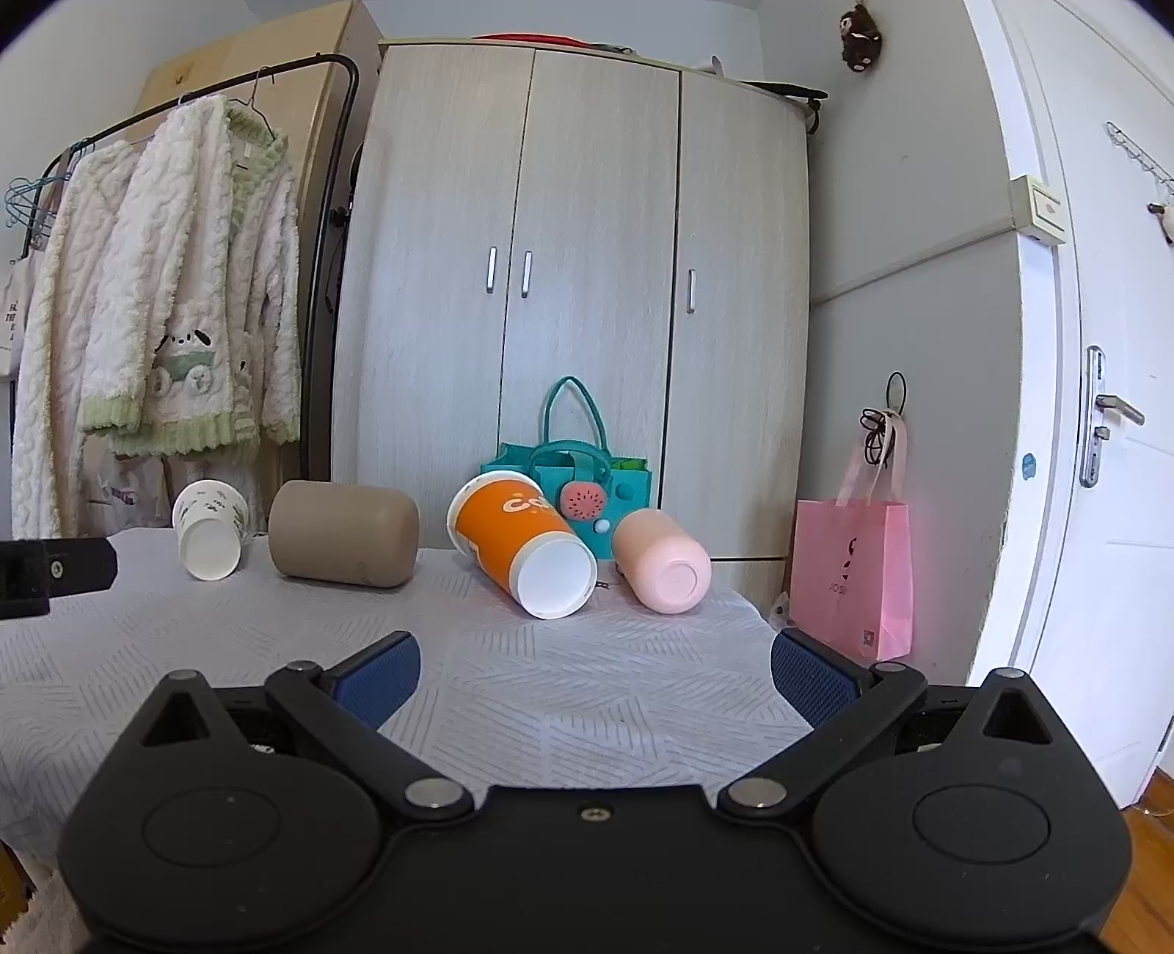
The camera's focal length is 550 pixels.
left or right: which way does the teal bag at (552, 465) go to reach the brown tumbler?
left

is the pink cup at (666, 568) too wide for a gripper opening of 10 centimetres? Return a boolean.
false

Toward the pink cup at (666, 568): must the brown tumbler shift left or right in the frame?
right

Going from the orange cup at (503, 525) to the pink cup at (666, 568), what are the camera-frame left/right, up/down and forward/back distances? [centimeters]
11.6 centimetres to the right; 3.0 centimetres down; 0.9 centimetres back

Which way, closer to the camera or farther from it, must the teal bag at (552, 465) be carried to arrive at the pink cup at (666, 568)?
closer

